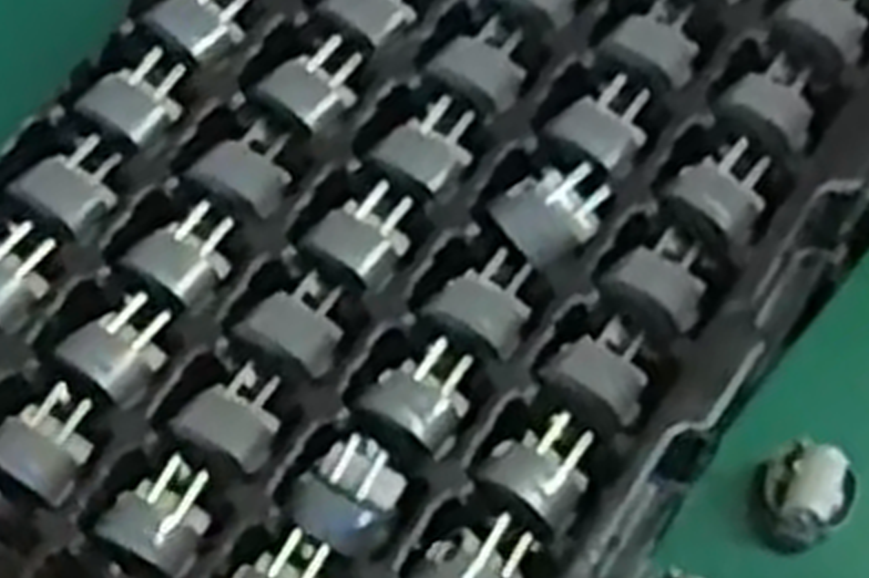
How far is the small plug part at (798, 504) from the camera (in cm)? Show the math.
Edges: (801, 440), (801, 553)
True span ≈ 3.1 cm
Span in pixels = 553 - 440 = 113 px
Focal length ≈ 1600 px
Depth = focal length * true span / span in pixels = 1600 * 3.1 / 113 = 43.9 cm
